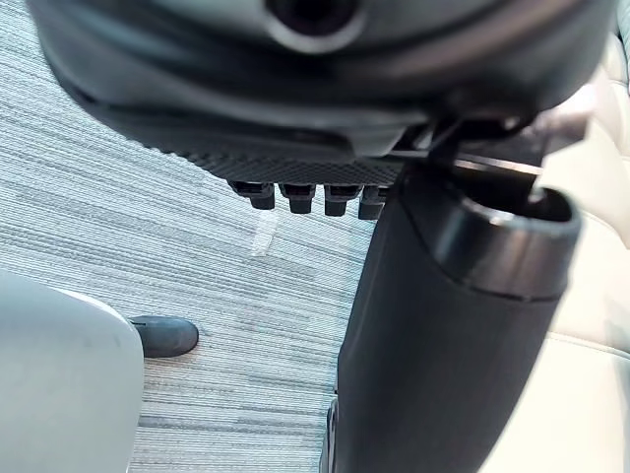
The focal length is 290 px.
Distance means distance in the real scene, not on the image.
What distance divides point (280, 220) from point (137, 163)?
0.287 m

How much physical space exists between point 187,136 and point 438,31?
41 millimetres

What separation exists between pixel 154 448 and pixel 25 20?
806mm

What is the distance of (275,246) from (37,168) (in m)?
0.423

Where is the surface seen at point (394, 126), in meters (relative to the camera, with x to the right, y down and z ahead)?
(0.011, -0.020, 0.046)

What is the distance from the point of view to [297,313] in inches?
24.70

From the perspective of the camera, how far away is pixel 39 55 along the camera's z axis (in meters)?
0.515

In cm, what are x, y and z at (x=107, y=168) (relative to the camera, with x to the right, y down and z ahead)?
(-39.7, -15.2, 53.1)

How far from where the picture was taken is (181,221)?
56.7cm

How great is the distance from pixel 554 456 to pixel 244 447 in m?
0.481

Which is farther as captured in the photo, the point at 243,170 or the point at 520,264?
the point at 243,170

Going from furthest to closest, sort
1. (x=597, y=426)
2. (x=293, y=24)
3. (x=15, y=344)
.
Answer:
(x=597, y=426), (x=15, y=344), (x=293, y=24)

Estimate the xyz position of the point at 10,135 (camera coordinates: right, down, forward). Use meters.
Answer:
(-0.534, -0.198, 0.481)

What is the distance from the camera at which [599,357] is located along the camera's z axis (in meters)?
0.374

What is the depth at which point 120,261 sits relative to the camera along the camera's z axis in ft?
1.692

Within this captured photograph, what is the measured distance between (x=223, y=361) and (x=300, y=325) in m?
0.163

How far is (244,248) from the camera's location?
60.6 cm

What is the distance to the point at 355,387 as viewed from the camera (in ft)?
0.198

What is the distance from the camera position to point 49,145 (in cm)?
50.2

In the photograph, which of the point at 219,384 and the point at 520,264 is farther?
the point at 219,384

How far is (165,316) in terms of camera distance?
0.528m

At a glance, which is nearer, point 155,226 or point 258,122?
point 258,122

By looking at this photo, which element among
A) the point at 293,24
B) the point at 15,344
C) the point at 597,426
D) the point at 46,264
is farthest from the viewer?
the point at 46,264
